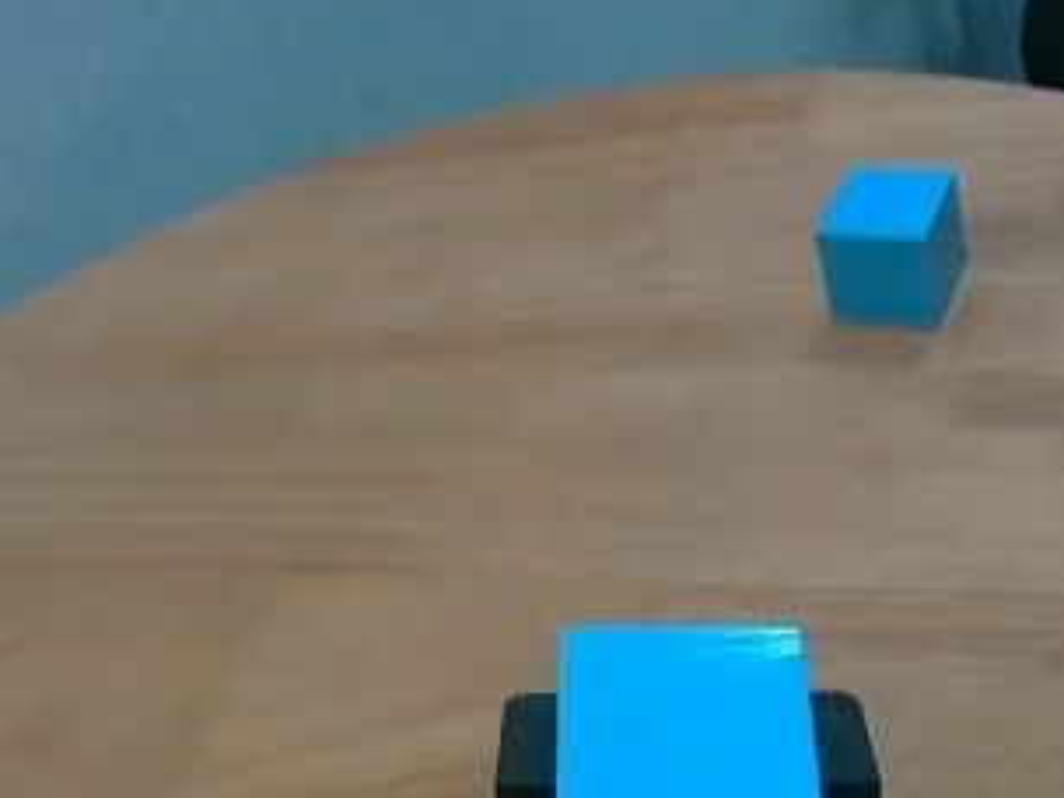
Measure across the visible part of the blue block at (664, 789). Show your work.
Real size ≈ 2.8 cm
Endpoints: (558, 789), (820, 789)
Size in the image = 820 − 558 = 262 px
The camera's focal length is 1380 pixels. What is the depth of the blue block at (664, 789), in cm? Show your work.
Distance from the camera = focal length × real size / size in the image = 1380 × 2.8 / 262 = 14.7 cm
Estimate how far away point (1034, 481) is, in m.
0.32
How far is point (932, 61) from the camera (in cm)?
135.7
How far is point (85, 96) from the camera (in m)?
0.56
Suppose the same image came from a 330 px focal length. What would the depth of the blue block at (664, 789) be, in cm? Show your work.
Distance from the camera = focal length × real size / size in the image = 330 × 2.8 / 262 = 3.5 cm
